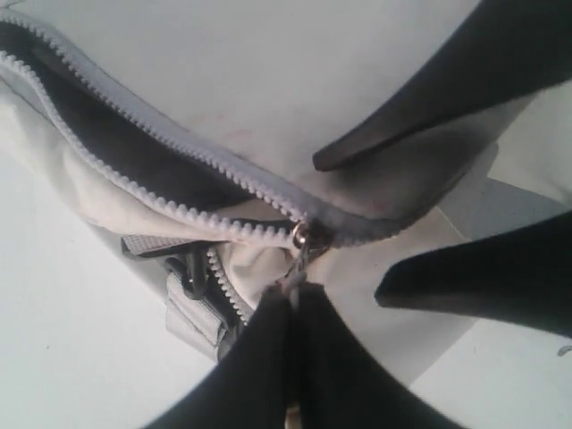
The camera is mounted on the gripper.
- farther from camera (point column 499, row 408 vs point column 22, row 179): Point column 22, row 179.
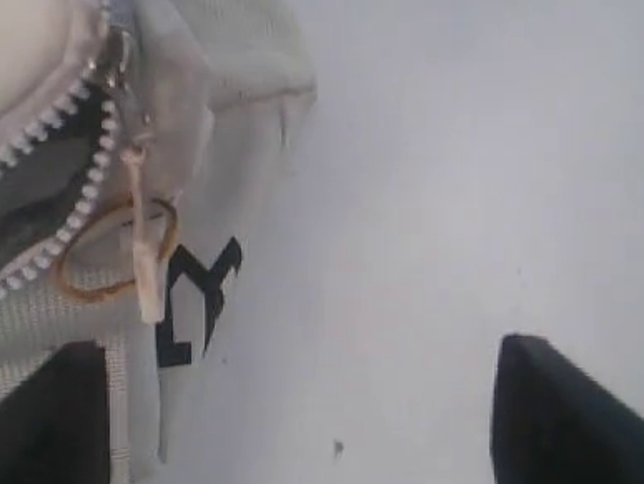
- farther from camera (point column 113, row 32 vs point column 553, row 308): Point column 553, row 308.
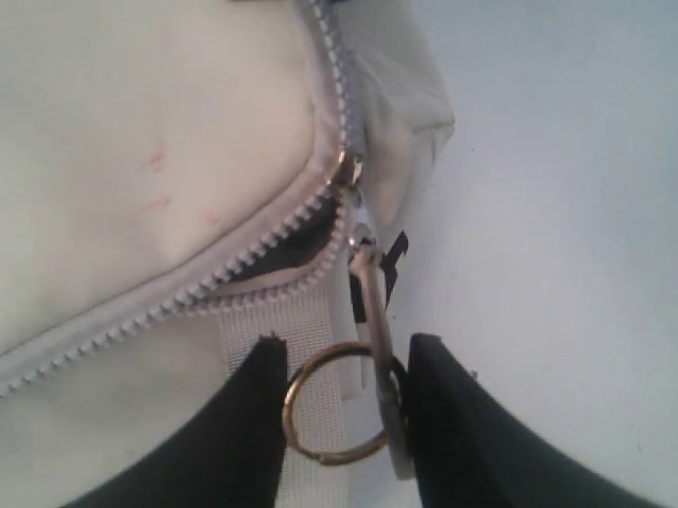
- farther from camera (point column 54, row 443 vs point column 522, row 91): Point column 522, row 91.
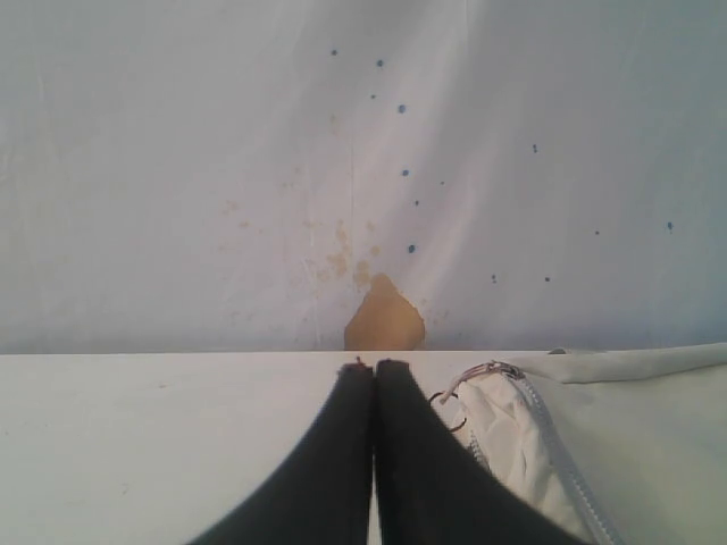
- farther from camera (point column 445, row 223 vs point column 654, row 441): Point column 445, row 223.
